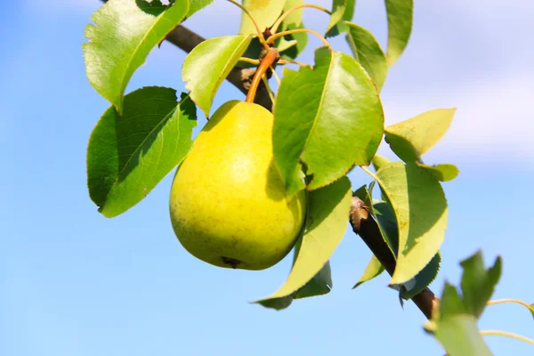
**How broad is the green leaf @ x=325, y=120? Give it in cm.**
5.6cm

**Could you tell me the width of the pear fruit @ x=235, y=193? Give it in cm.**
6.9cm

**Compute the depth of the pear fruit @ x=235, y=193 in camera coordinates. Give it in cm.**
49.4cm

